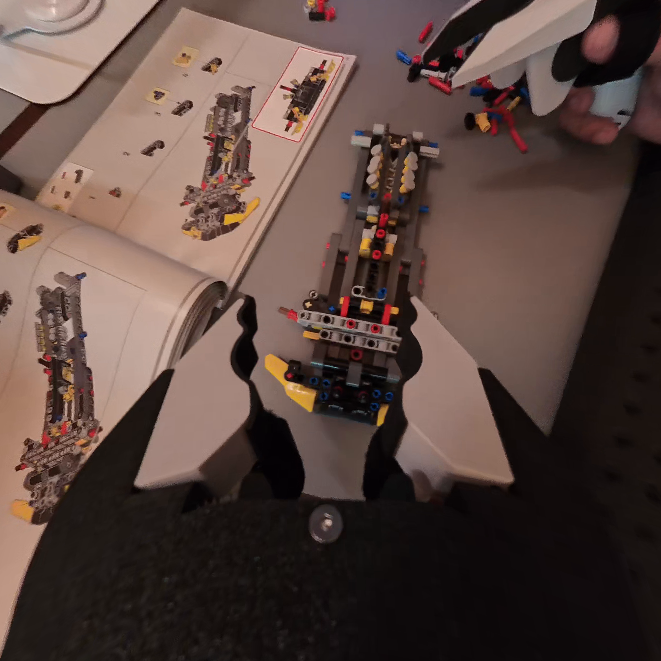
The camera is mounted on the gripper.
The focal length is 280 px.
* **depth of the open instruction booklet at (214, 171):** 239 millimeters
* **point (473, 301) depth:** 210 millimeters
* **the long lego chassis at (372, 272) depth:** 183 millimeters
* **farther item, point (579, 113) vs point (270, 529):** Point (579, 113)
